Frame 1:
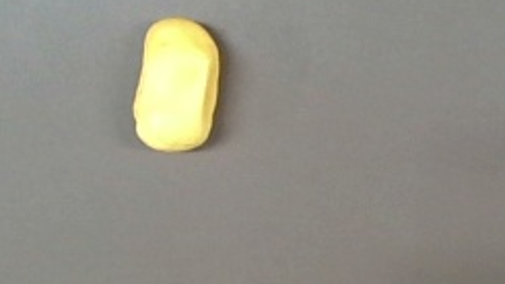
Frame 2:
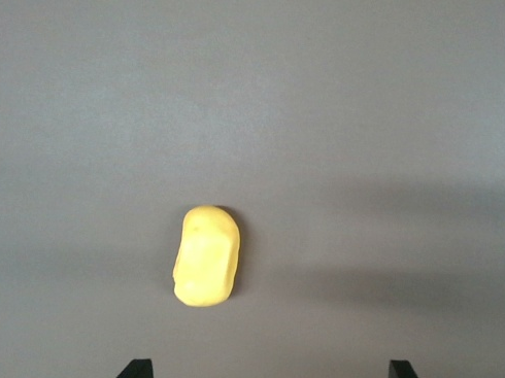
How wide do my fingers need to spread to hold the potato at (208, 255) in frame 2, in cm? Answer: ~5.2 centimeters
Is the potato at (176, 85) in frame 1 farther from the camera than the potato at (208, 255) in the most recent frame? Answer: Yep
